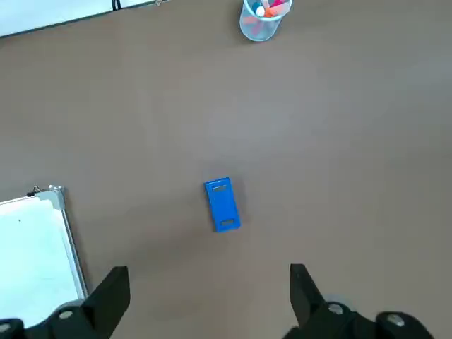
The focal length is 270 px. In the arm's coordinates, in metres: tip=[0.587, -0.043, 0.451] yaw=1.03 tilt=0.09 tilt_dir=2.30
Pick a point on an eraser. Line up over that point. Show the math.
Eraser: at (222, 203)
Spot straight below the gripper: (218, 191)
Error right in the picture ≈ 0.009 m
Error up in the picture ≈ -0.026 m
Picture right, in the arm's axes = (cos(yaw), sin(yaw)) = (cos(1.03), sin(1.03)) = (0.515, 0.857)
Picture up, in the arm's axes = (-sin(yaw), cos(yaw)) = (-0.857, 0.515)
Move = error right × picture right + error up × picture up = 0.009 × (0.515, 0.857) + (-0.026) × (-0.857, 0.515) = (0.027, -0.006) m
Target = tip + move = (0.587, -0.043) + (0.027, -0.006) = (0.614, -0.049) m
Length of the move = √(0.027² + (-0.006)²) = 0.028 m
Lined up before the move (within 0.02 m)? 0.028 ≥ 0.02, so no
